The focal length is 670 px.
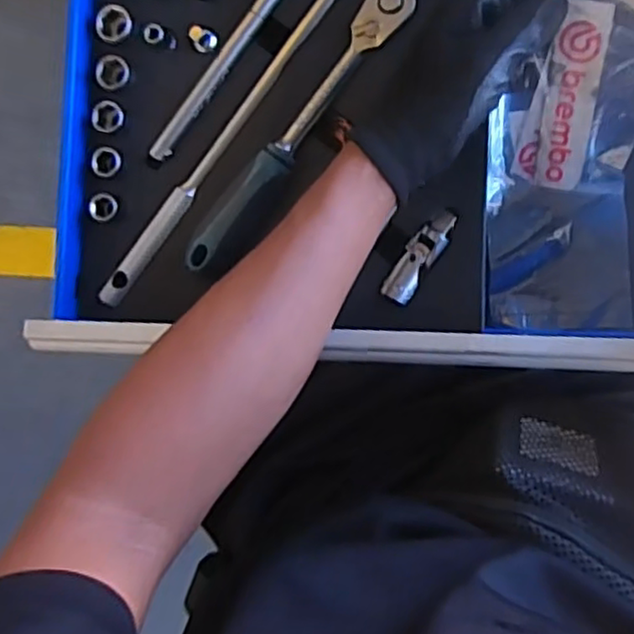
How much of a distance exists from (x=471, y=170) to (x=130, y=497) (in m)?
0.280

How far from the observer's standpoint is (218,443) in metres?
0.386

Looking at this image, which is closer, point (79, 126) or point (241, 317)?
point (241, 317)

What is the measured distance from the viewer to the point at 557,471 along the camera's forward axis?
0.397 meters

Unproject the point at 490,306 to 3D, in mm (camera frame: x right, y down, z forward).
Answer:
(125, -8, 467)

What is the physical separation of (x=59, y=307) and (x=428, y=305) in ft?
0.840

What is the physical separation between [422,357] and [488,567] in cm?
13.0

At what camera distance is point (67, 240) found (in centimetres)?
50.3

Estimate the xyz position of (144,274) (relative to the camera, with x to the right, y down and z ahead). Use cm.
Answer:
(-12.0, -3.3, 50.6)

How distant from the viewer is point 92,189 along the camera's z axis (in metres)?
0.502

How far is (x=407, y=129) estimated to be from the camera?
0.374 metres

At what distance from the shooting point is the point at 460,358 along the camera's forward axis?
1.352 feet

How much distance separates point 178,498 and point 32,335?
0.591 ft

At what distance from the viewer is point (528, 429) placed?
0.417 m

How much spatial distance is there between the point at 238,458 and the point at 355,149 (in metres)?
0.190

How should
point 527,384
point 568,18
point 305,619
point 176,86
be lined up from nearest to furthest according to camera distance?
point 305,619 → point 568,18 → point 527,384 → point 176,86

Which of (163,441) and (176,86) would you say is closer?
(163,441)

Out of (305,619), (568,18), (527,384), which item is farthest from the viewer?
(527,384)

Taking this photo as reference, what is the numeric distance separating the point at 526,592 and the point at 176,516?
0.606 feet

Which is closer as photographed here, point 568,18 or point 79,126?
point 568,18

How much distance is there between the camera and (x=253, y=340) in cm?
38.2

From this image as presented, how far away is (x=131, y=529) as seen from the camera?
1.205 ft

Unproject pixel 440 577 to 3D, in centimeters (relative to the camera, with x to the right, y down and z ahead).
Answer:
(6.2, 12.5, 33.6)
